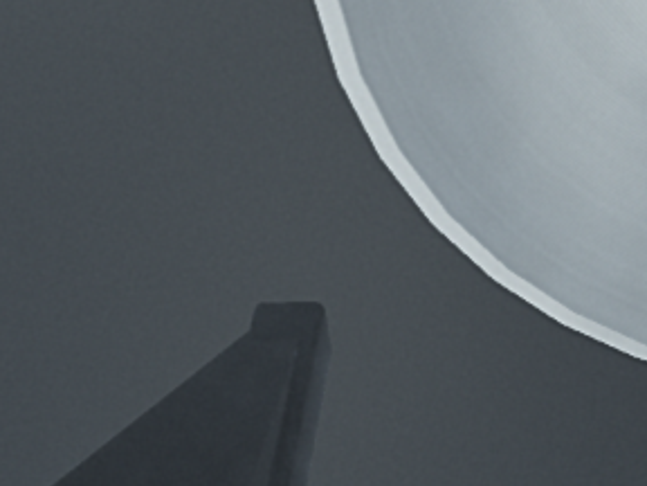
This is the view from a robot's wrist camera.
Compute the depth of point (x=549, y=424) in camera coordinates. A rough figure will do. Write numbers in words.
=> ten inches
From the camera's viewpoint, is point (x=623, y=124) closer in than point (x=10, y=228)? Yes or no?
=> yes
From where this photo was taken, how far away is point (x=196, y=1)? A rough figure will do. Write numbers in words.
=> eight inches
how far past point (x=634, y=286) is point (x=212, y=190), depth-wise
A rough figure will do. Write numbers in words.
=> two inches
How far apart are point (x=48, y=52) and point (x=623, y=124) in real space, point to point? A rough figure will do. Write numbers in words.
=> four inches
